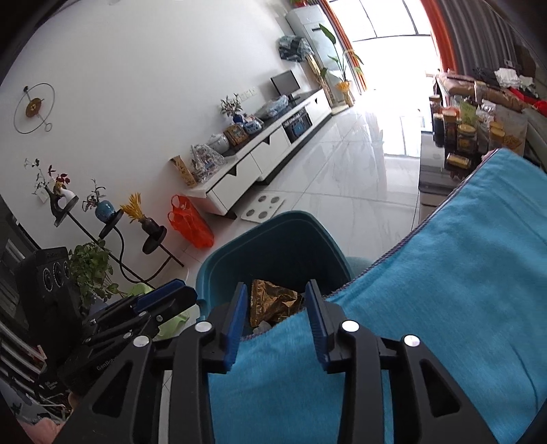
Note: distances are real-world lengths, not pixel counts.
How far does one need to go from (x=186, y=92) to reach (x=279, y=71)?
4.354 feet

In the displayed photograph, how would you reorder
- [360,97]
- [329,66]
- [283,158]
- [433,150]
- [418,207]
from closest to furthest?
[433,150]
[418,207]
[283,158]
[329,66]
[360,97]

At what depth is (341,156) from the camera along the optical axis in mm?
1647

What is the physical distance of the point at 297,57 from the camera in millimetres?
2017

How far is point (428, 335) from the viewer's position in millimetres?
91

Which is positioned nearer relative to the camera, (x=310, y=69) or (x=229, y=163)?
(x=229, y=163)

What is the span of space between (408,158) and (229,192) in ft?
4.61

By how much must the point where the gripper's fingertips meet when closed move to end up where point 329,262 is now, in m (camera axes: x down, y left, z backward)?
(-0.005, -0.066, -0.124)

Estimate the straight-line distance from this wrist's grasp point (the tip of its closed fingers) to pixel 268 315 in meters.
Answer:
0.23

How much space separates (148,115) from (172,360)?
178.9cm

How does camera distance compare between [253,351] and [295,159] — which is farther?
[295,159]

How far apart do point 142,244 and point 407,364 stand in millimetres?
1711

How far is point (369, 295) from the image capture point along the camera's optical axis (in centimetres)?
13.0

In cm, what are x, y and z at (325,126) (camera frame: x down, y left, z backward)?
(-133.0, -59.8, -222.9)

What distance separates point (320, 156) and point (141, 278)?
6.043ft

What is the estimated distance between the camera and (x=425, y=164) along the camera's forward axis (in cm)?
62.1

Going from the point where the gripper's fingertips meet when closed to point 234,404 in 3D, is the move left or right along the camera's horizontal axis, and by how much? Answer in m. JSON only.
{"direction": "left", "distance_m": 0.030}

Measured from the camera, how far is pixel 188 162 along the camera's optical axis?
5.090ft

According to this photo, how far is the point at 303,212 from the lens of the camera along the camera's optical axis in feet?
0.96

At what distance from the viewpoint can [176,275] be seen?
1.50 meters

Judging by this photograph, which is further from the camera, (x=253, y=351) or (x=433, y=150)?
(x=433, y=150)

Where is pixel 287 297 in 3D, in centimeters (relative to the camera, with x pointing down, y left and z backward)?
(10.2, -2.1, -34.6)

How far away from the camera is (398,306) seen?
0.11 metres

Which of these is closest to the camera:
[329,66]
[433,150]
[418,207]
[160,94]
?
[433,150]

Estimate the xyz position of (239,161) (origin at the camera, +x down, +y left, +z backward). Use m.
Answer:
(-0.580, 0.278, -1.537)

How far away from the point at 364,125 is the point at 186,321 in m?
2.44

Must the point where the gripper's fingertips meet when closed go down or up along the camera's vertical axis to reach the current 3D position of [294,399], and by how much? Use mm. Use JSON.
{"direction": "down", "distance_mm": 64}
